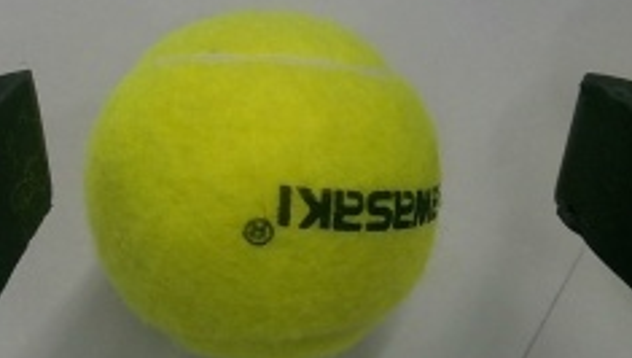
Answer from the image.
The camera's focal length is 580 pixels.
From the viewpoint of this photo, the spot at (593, 318) is 154 mm away.
By my estimate, the spot at (146, 270) is 89 mm from the camera.
Of the spot at (466, 308) and the spot at (95, 230), the one in front from the camera's view is the spot at (95, 230).
A string stretched from the spot at (6, 84) to the spot at (65, 82) would measure 69 mm.
Between the spot at (466, 308) and the spot at (593, 318), the distance is 33 mm.
